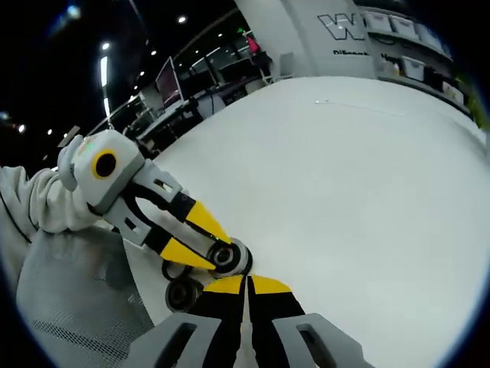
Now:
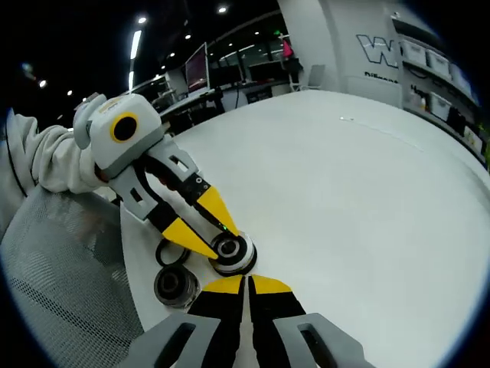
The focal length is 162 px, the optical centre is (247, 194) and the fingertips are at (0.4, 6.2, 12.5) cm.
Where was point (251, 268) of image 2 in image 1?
[249, 269]
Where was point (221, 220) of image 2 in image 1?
[212, 232]
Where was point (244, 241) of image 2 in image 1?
[237, 247]
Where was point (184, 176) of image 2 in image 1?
[170, 197]
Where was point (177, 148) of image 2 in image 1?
[159, 170]
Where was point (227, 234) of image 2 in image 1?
[220, 244]
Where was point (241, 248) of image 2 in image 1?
[235, 254]
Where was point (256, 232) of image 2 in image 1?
[248, 235]
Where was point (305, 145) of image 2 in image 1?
[284, 137]
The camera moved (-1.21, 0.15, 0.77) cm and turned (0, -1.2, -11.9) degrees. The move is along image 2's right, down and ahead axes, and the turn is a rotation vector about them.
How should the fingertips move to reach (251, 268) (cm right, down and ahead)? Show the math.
Same point in image 1: (249, 269)
Lens distortion: too large to triangulate
Depth ≈ 13.3 cm
Right of the camera ≈ 0.4 cm
Down from the camera ≈ 6.6 cm
Offset = (right, down, depth) - fingertips = (0.4, 6.6, 13.3) - (0.4, 6.2, 12.5) = (0.0, 0.4, 0.8) cm
Between the fingers? maybe
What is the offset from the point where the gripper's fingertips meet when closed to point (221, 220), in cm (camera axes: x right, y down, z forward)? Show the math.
Same point in image 1: (212, 232)
Lens distortion: too large to triangulate
Depth ≈ 13.7 cm
Right of the camera = (x - centre x) · depth / focal length = (221 - 247) · 13.7 / 162 = -2.2 cm
Down from the camera = (y - centre y) · depth / focal length = (220 - 194) · 13.7 / 162 = 2.2 cm
Offset = (right, down, depth) - fingertips = (-2.2, 2.2, 13.7) - (0.4, 6.2, 12.5) = (-2.6, -4.0, 1.2) cm
Between the fingers? no
